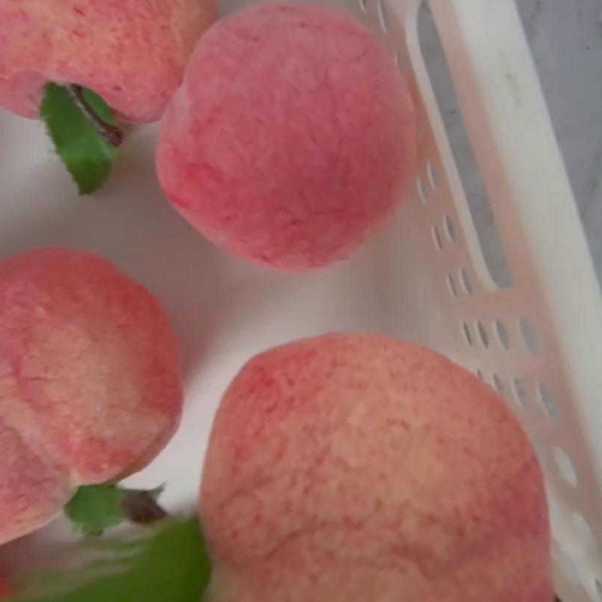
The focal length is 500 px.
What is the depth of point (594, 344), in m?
0.10
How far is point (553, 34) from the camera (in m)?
0.18
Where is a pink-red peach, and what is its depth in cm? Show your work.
Location: (376, 537)
Opposite edges: (209, 553), (550, 553)
Span in pixels = 550 − 209 = 341 px
Physical span ≈ 4.8 cm
Depth = focal length × physical span ÷ span in pixels = 500 × 4.8 ÷ 341 = 7.0 cm
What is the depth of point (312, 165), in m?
0.11
